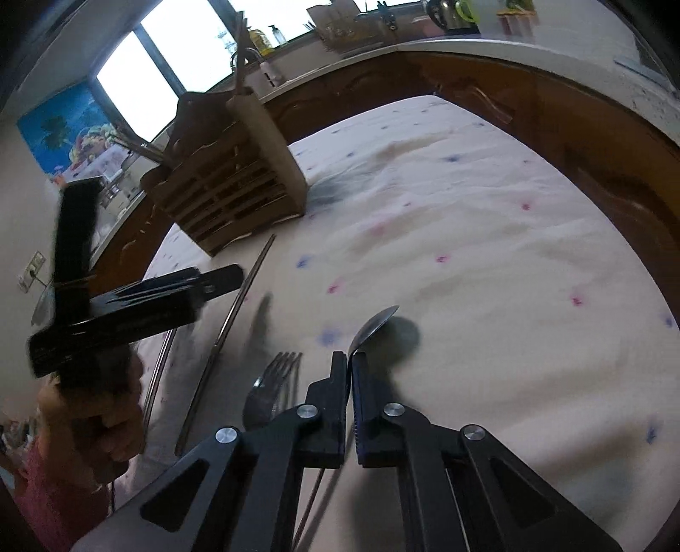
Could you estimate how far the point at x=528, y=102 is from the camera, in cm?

About 21.0 cm from the camera.

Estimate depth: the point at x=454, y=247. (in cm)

15.7 cm from the camera.

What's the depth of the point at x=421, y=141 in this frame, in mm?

I'd estimate 251 mm.

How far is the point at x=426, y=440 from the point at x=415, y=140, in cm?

About 29.2 cm apart.

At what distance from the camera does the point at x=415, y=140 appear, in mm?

255 mm or so.

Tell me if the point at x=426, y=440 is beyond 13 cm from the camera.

No

